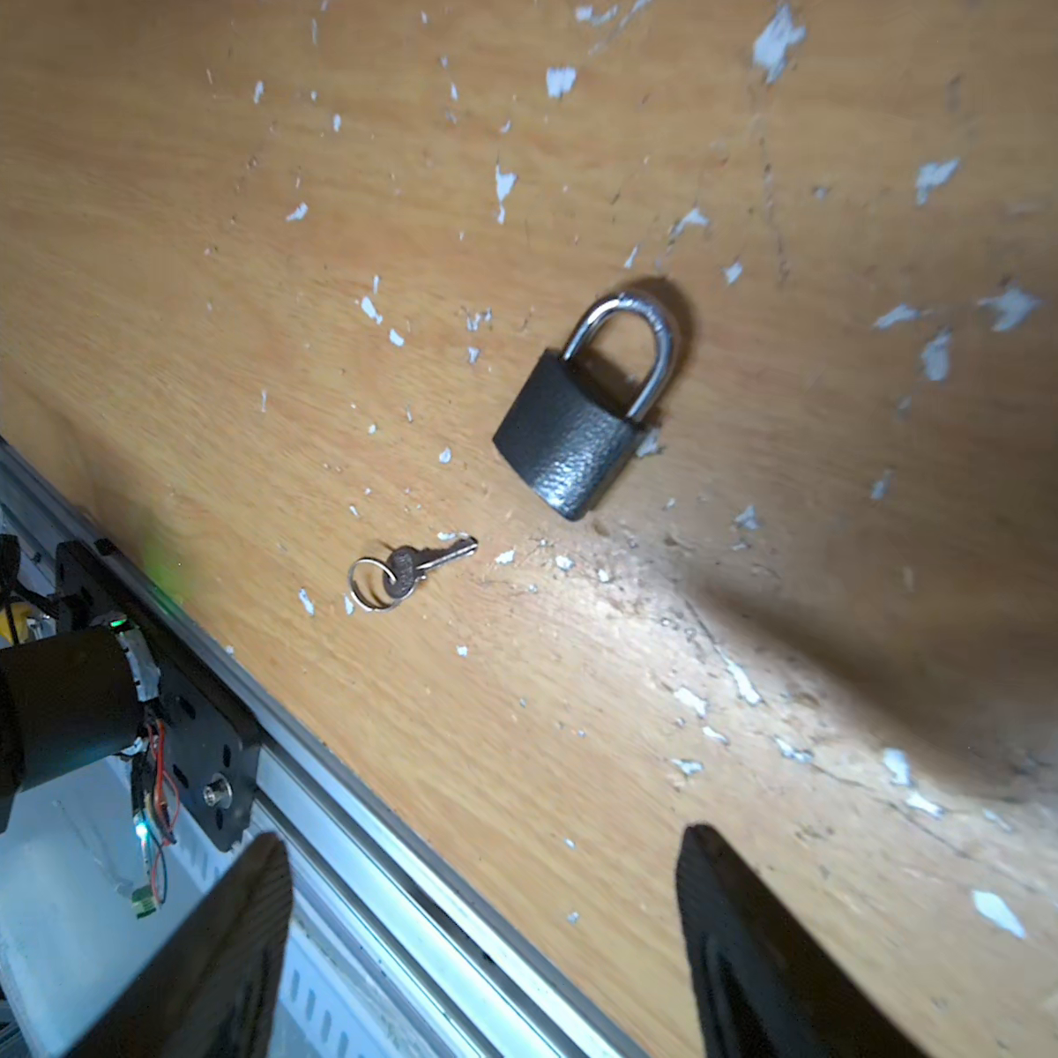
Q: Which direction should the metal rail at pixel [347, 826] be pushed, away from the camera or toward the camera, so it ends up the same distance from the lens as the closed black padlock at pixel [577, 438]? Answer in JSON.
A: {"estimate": "toward the camera"}
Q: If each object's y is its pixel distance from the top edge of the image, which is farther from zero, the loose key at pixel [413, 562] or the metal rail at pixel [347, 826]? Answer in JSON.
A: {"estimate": "the metal rail"}
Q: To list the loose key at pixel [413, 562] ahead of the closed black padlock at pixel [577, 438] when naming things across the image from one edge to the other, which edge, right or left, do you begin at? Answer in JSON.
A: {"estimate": "left"}
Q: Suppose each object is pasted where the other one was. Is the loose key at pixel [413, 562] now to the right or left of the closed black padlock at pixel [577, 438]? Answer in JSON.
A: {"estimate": "right"}
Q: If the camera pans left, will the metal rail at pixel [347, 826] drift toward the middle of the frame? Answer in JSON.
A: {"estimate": "yes"}
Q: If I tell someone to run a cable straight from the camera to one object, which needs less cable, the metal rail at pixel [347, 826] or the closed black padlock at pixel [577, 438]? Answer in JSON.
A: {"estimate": "the closed black padlock"}
